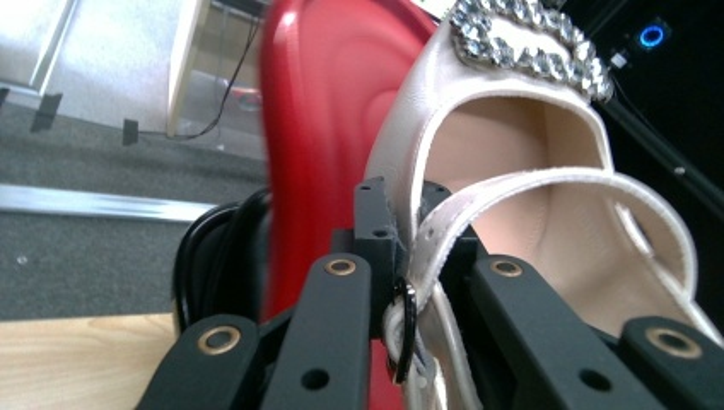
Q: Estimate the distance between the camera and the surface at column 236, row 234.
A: Approximately 12.4 in
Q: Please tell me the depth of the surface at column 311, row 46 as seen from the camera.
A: Approximately 7.2 in
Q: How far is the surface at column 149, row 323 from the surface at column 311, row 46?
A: Approximately 16.4 in
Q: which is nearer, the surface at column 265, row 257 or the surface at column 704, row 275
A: The surface at column 265, row 257
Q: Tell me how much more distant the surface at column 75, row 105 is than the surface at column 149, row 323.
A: Approximately 36.4 in
